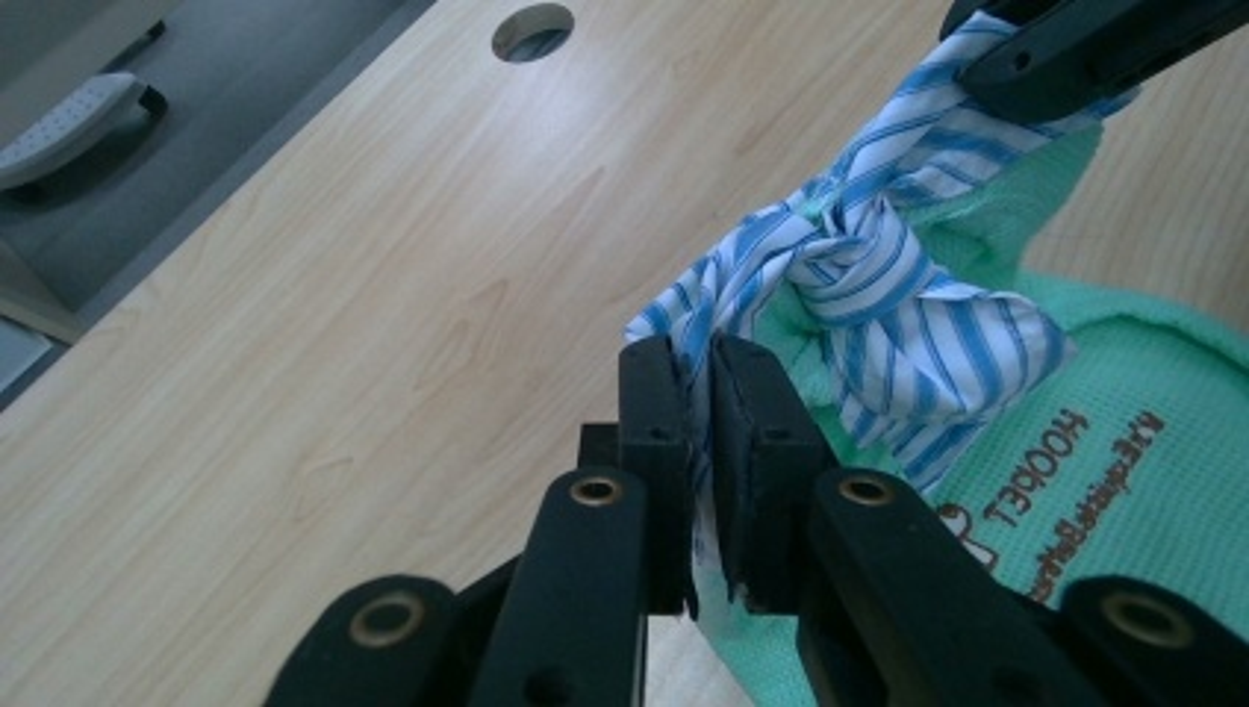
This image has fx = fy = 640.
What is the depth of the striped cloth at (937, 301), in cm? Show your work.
Real span ≈ 5.2 cm
Endpoints: (823, 174), (1021, 393)
Span in the image = √((1021 − 823)² + (393 − 174)²) = 295 px
Distance = focal length × real span / span in the image = 640 × 5.2 / 295 = 11.3 cm
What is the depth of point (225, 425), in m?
0.283
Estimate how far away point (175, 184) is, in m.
1.241
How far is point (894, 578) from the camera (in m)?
0.056
